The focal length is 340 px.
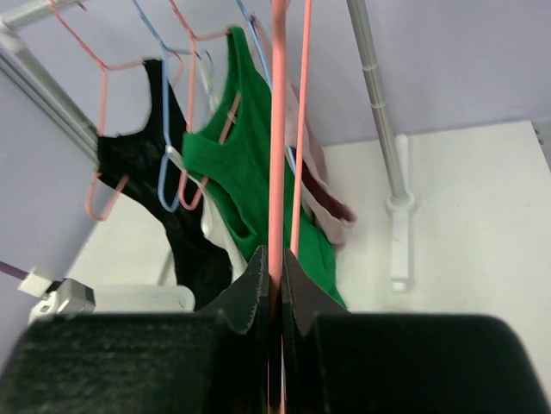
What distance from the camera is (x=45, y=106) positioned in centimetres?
88.3

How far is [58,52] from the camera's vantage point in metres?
0.77

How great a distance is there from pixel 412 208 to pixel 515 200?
0.17 meters

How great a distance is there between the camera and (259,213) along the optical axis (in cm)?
57.9

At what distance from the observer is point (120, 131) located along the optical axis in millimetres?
949

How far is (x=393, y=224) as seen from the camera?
630 millimetres

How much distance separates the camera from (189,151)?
406mm

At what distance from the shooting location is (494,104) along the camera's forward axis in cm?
68.6

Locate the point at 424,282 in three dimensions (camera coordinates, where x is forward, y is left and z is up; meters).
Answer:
(0.564, -0.245, -0.120)

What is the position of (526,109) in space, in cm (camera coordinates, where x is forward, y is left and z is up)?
(68.2, -50.7, 20.8)

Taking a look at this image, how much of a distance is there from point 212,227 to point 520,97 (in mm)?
653

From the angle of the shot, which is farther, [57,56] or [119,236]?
[119,236]

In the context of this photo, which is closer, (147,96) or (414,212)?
(414,212)

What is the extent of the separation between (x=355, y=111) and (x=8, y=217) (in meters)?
0.86

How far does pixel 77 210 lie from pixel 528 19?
3.713 ft

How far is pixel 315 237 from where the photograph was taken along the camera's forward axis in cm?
60.2

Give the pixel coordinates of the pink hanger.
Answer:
(277, 129)
